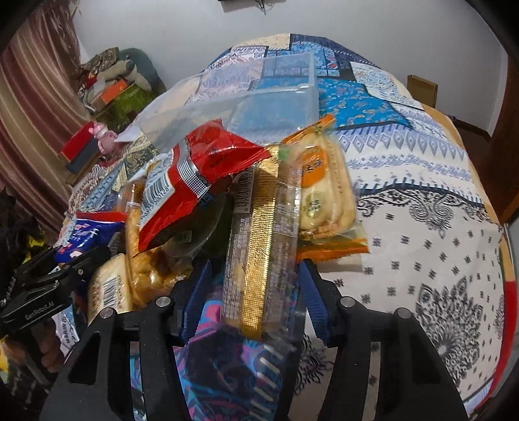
**Does the width of the gold-striped packet exceed 0.019 m? True or false?**
true

**At what distance from the camera does the gold-striped packet appear? In m, please.**
Its depth is about 0.104 m.

